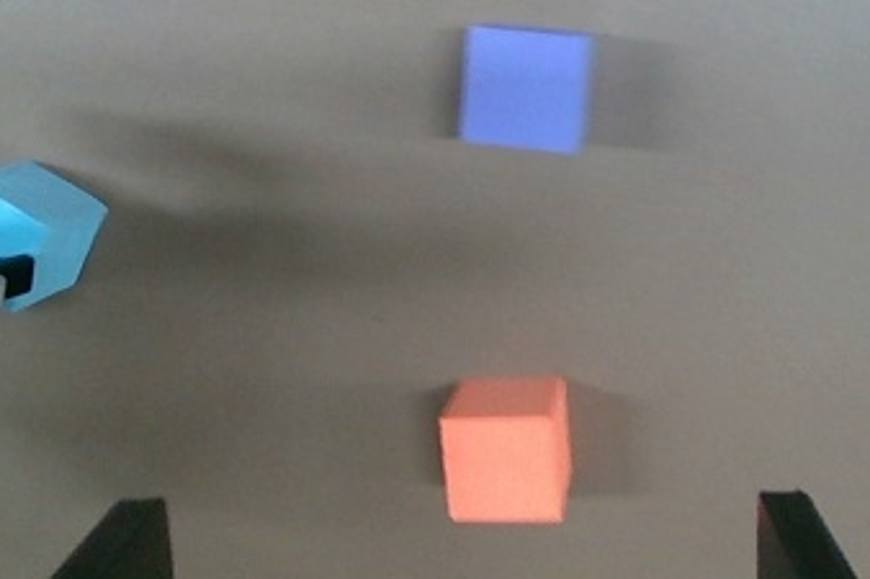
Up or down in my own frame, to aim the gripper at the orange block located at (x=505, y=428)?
Down.
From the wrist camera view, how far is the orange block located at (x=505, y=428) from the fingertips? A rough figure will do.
Approximately 39 cm.
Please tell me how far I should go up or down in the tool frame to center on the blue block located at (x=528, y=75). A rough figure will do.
6 cm up.
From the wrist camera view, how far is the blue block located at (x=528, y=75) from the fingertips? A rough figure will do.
Approximately 36 cm.
